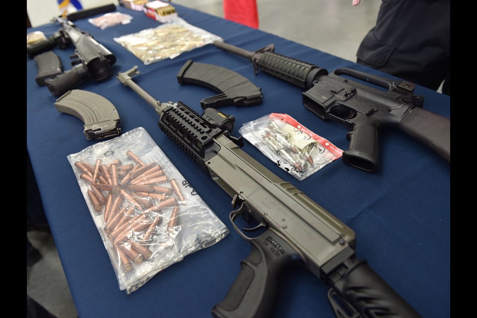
From the lens, the brass cartridge near (x=151, y=195) is about 627 mm away.
Along the camera's viewing axis, pixel (x=387, y=139) is 683 mm out.
Given pixel (x=189, y=250) and the pistol grip near (x=363, y=145), the farther one from the lens is the pistol grip near (x=363, y=145).
The depth of pixel (x=426, y=194) is 580 mm.
The range from the camera to pixel (x=394, y=170) is 626 mm.
distance from the brass cartridge near (x=151, y=195) to the pistol grip near (x=363, y=145) is roughly 409 mm
Measured point to point, pixel (x=426, y=194) and pixel (x=189, y=250) are 418 mm apart.
The distance from pixel (x=387, y=139) to pixel (x=394, y=170) is 84 mm.
